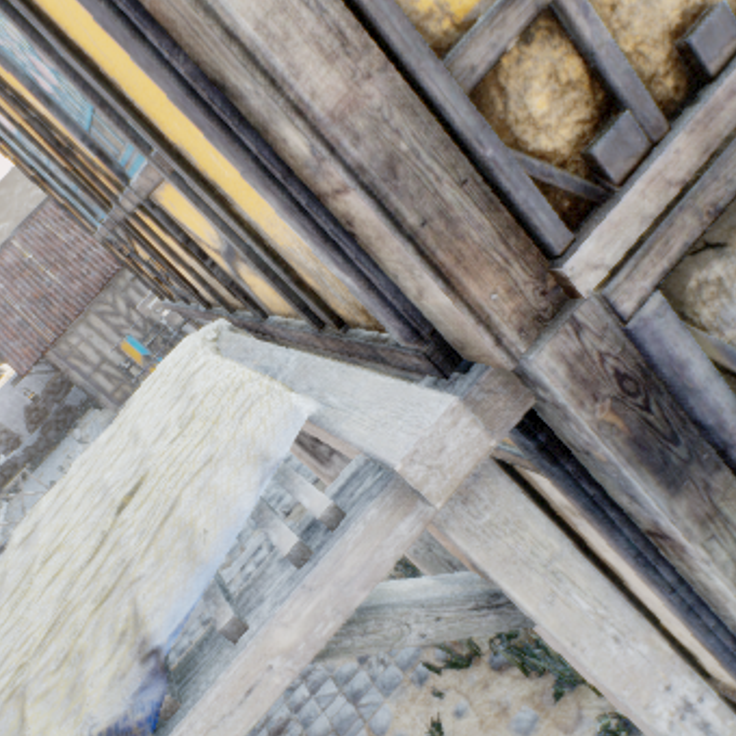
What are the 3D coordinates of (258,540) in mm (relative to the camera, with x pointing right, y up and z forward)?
(-1456, -2269, 8806)

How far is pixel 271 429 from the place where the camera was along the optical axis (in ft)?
7.94

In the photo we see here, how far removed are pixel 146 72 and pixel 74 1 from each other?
0.99 feet

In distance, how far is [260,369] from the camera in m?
3.28

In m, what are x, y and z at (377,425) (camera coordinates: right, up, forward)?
(0.02, -0.18, 2.09)

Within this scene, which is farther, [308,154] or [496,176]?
[496,176]

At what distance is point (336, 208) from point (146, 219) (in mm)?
2343

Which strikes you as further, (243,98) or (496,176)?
(496,176)

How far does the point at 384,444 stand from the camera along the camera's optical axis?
1.98 meters

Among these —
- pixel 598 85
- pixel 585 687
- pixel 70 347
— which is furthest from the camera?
pixel 70 347

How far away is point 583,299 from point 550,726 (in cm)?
356

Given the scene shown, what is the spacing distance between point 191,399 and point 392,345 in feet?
5.06

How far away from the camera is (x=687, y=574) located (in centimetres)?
250

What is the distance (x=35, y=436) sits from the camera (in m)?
25.6

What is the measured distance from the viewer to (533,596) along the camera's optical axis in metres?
2.24

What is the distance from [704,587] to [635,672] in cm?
37

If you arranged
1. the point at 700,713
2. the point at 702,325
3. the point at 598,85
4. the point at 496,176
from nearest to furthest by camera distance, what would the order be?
the point at 496,176
the point at 598,85
the point at 702,325
the point at 700,713

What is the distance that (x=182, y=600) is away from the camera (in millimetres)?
1952

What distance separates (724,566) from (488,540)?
0.75 metres

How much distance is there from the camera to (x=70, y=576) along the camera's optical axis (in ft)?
9.24

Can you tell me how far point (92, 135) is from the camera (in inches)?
120

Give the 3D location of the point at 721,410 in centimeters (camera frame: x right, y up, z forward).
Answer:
(100, -14, 219)
